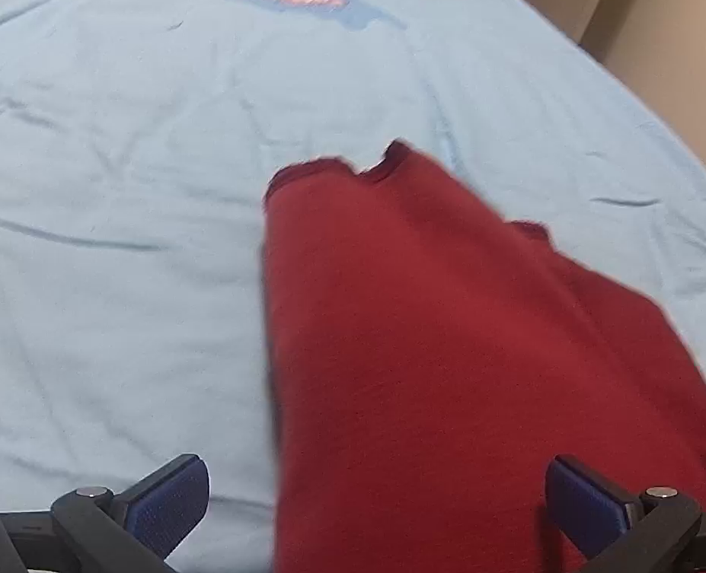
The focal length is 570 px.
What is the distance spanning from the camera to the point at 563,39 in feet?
3.139

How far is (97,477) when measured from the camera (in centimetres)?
18.2

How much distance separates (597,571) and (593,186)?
0.522 metres

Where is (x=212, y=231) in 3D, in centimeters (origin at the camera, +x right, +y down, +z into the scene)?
(-7.7, -3.1, 30.8)

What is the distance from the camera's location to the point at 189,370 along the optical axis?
23.3 cm

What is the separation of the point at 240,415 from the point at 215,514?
0.047 metres

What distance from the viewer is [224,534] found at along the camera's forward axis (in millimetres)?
179

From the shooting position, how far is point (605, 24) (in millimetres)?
2418

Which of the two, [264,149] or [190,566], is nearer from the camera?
[190,566]

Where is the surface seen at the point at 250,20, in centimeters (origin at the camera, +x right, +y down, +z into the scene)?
(-12.8, -32.9, 64.6)

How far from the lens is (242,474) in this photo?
0.658ft

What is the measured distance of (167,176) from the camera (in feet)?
1.109

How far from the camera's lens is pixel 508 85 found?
68.7 centimetres

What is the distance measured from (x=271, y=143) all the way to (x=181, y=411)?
0.795 feet

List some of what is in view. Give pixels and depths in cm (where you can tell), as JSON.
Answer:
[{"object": "light blue bed cover", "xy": [29, 180], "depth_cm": 29.3}, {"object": "dark red garment", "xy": [448, 348]}]

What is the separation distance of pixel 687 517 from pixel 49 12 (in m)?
0.684

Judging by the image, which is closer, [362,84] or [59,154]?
[59,154]

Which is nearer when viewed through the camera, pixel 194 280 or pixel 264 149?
pixel 194 280
